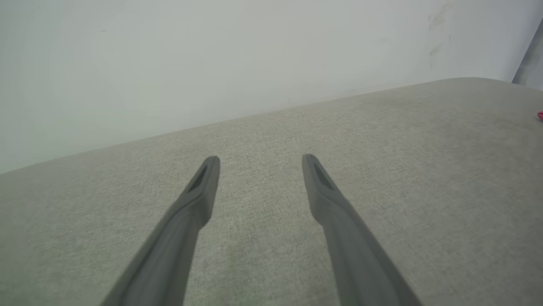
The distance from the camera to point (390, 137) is 25 centimeters.
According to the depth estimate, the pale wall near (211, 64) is 46 centimeters from the camera.
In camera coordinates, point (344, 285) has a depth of 6 centimeters.
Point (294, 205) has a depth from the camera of 18 centimeters.
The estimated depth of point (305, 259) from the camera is 14 centimeters.
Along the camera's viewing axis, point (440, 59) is 62 centimeters out.
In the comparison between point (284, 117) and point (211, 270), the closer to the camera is point (211, 270).
